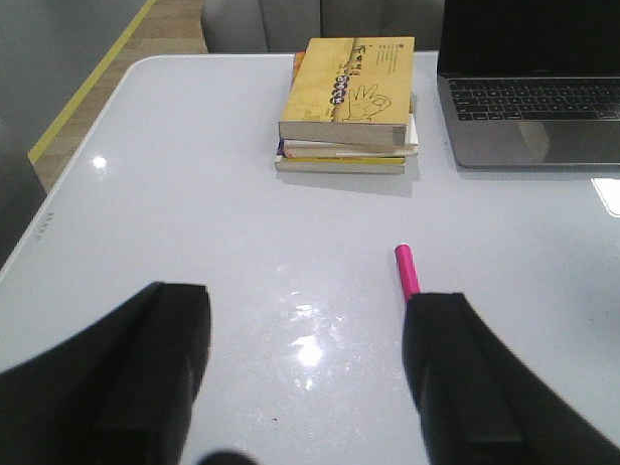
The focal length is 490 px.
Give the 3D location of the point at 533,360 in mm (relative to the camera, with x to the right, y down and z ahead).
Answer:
(183, 104, 411)

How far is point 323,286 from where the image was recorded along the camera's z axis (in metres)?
0.473

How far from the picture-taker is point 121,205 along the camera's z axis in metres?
0.562

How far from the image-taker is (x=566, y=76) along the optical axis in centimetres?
69.2

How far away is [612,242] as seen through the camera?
1.618ft

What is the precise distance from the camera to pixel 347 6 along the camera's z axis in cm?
100.8

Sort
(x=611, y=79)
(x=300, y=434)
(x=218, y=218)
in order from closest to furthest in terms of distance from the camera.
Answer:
(x=300, y=434), (x=218, y=218), (x=611, y=79)

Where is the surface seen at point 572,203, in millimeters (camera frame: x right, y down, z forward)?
(282, -31, 532)

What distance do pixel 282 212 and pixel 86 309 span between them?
0.702ft

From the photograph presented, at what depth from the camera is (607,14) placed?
64.8 centimetres

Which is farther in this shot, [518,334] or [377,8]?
[377,8]

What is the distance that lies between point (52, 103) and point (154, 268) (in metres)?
1.899

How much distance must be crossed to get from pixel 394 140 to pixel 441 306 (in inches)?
18.33

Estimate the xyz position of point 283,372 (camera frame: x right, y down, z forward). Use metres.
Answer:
(-0.022, 0.115, 0.414)

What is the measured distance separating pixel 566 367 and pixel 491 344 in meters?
0.371

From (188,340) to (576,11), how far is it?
2.431 feet

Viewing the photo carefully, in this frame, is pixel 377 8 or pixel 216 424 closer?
pixel 216 424

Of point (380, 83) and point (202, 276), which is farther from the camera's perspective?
point (380, 83)

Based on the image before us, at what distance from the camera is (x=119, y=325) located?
0.091 metres

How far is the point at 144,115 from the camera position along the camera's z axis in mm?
690

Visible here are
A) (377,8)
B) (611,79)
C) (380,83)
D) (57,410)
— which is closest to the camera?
(57,410)

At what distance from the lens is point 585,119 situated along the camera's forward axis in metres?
0.622

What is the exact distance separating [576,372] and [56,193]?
561 mm
